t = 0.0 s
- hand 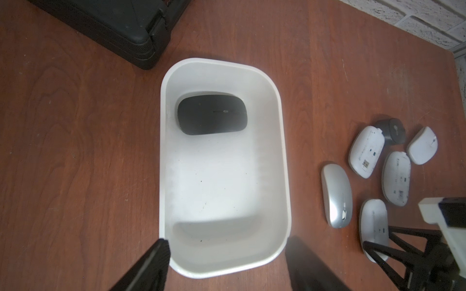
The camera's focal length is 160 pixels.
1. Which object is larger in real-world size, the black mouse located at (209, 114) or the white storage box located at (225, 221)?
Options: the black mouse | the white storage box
the white storage box
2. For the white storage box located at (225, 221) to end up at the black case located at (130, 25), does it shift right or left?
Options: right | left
left
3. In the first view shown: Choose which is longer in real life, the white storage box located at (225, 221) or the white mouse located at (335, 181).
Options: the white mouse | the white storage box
the white storage box
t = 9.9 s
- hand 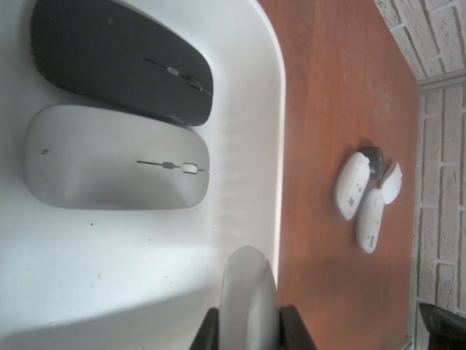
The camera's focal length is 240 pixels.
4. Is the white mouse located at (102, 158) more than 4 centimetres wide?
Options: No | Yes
Yes
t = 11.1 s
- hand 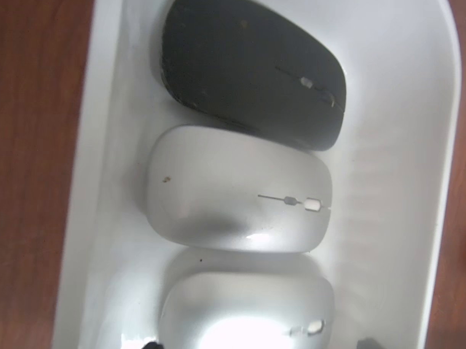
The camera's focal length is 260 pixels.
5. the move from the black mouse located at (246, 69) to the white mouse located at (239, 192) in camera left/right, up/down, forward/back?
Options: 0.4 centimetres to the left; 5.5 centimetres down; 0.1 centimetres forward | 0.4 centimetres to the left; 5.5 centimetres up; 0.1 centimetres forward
0.4 centimetres to the left; 5.5 centimetres down; 0.1 centimetres forward
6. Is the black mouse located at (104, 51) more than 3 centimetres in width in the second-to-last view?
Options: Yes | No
Yes
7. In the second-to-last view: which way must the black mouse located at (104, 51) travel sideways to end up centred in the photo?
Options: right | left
right
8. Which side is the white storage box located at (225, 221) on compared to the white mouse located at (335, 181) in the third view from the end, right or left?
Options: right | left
left
